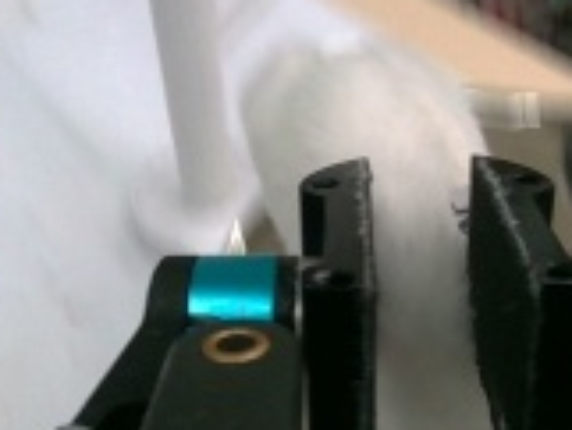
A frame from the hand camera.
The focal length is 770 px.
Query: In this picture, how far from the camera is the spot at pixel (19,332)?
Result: 10.7 in.
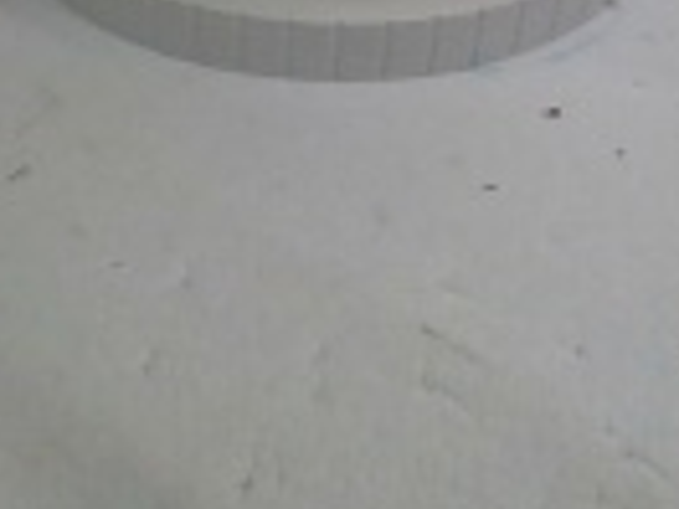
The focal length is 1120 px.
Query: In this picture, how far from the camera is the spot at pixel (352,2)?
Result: 9.0 in.
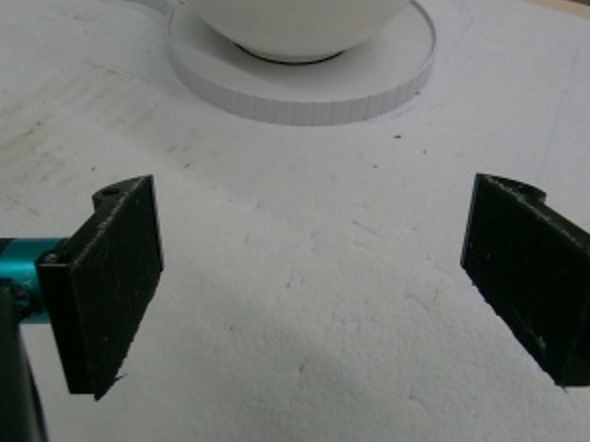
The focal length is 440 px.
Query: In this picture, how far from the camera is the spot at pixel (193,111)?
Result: 9.0 in.
